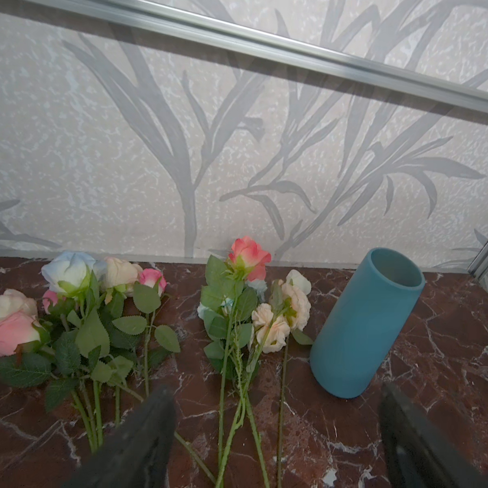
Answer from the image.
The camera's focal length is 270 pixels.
(1) If the gripper shifted slightly left, as seen from its camera, would its distance to the teal cylinder vase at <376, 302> become smaller or larger?
Solution: Larger.
(2) Which way in the image would the white-blue rose at <67, 271> need to slide to cover the teal cylinder vase, left or right?
Solution: Right.
